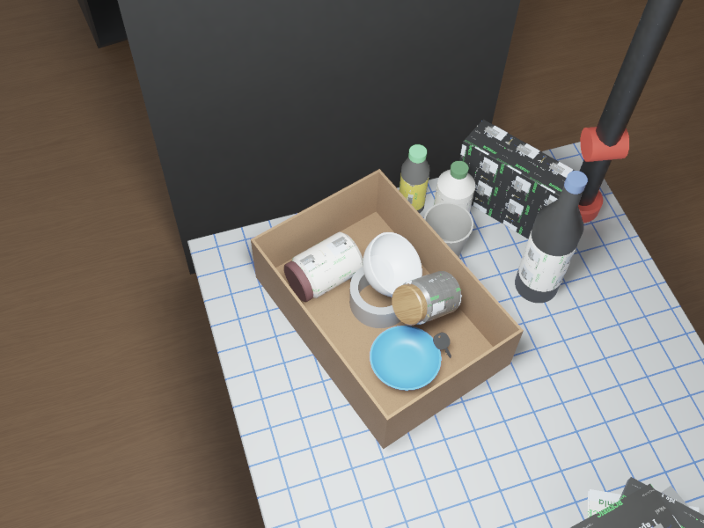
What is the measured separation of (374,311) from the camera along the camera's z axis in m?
1.436

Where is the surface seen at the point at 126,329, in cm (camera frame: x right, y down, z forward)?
(-56.8, 16.5, 219.7)

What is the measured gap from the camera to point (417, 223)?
1.472 metres

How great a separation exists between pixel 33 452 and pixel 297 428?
3.059ft

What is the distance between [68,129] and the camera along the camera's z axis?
100.04 inches

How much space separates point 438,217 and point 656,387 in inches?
18.06

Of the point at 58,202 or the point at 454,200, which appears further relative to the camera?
the point at 58,202

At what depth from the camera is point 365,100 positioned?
193.9 centimetres

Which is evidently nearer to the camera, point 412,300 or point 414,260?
point 412,300

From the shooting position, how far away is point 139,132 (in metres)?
2.541

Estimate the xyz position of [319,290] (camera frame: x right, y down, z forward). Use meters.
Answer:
(-0.054, 0.045, 1.455)

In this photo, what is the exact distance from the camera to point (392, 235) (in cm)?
144.5

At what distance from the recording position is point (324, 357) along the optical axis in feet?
4.578

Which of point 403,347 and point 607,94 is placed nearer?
point 403,347

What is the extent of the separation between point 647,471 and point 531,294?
1.109 feet

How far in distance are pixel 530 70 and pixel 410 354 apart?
5.026 ft

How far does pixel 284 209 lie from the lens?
2.183 m
